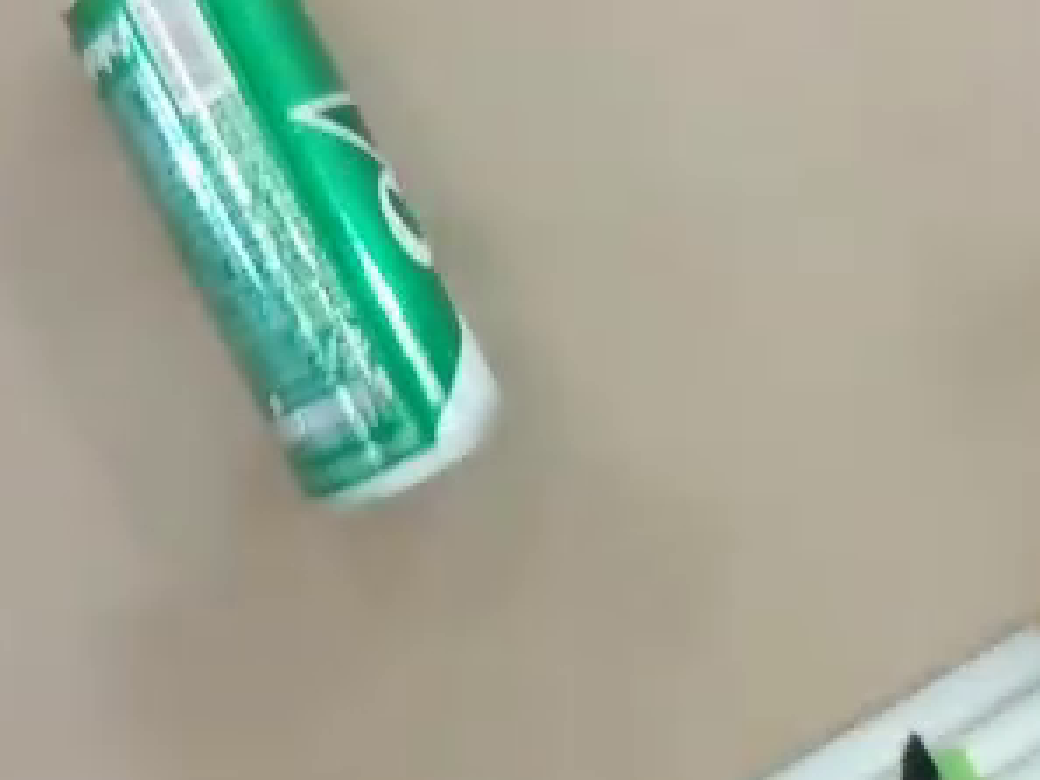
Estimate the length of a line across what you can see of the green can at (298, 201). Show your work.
Real span ≈ 4.9 cm
Edge pixels: (183, 261), (383, 158)
Span in pixels = √((383 - 183)² + (261 - 158)²) = 225 px
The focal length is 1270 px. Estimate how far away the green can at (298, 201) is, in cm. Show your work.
Distance from the camera = focal length × real span / span in pixels = 1270 × 4.9 / 225 = 27.7 cm
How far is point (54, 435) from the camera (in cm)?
31.0
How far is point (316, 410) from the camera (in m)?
0.28
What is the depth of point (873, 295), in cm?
34.0
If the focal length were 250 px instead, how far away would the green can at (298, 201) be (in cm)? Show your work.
Distance from the camera = focal length × real span / span in pixels = 250 × 4.9 / 225 = 5.4 cm
